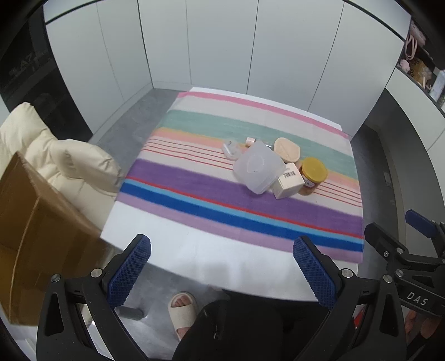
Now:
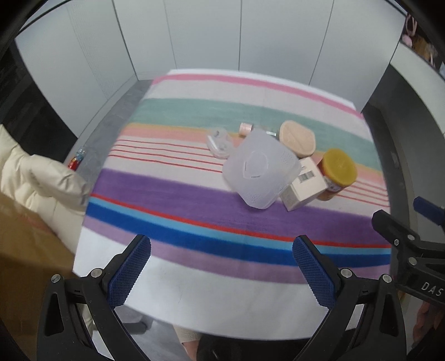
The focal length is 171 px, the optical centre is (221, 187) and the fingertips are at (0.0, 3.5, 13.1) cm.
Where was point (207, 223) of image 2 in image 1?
[219, 202]
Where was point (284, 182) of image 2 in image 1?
[274, 176]
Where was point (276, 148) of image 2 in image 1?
[270, 155]
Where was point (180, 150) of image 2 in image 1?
[202, 152]
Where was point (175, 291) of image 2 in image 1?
[192, 249]
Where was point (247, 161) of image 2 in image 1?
[250, 161]
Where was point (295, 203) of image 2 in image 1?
[281, 192]
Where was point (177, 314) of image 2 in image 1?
[192, 268]
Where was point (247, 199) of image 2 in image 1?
[248, 186]
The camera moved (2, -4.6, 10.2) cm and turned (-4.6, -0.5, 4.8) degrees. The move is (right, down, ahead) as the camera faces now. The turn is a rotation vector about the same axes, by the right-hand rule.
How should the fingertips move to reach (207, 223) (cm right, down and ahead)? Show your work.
Same point in image 1: (219, 202)
Lens distortion: small
Without the rotation = (219, 202) rotated by (4.6, 0.5, -4.8) degrees = (221, 188)
Parallax in y = 188 - 223 = -35 px
Pixels from centre = 188 - 187 = 1 px
Depth = (focal length * move down - pixels from centre * move ahead) / parallax = (171 * (-4.6) - 1 * 10.2) / (-35) = (-786.6 - 10.2) / (-35) = -796.8 / (-35) = 22.8 cm
Right of the camera = (x - centre x) * depth / focal length = (207 - 221) * 22.8 / 171 = -1.9 cm
Down from the camera = (y - centre y) * depth / focal length = (223 - 187) * 22.8 / 171 = 4.8 cm
Offset = (right, down, depth) - fingertips = (-1.9, 4.8, 22.8) - (0.0, 3.5, 13.1) = (-1.9, 1.3, 9.7) cm
If I closed now, would that point be between the fingertips? no
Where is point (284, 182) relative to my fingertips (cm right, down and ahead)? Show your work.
Same point in image 1: (274, 176)
Lens distortion: too large to triangulate
Estimated depth: about 18.7 cm
Right of the camera: about 7.3 cm
Down from the camera: about -0.6 cm
Offset = (right, down, depth) - fingertips = (7.3, -0.6, 18.7) - (0.0, 3.5, 13.1) = (7.3, -4.1, 5.6) cm
If I closed now, would that point be between the fingertips? no
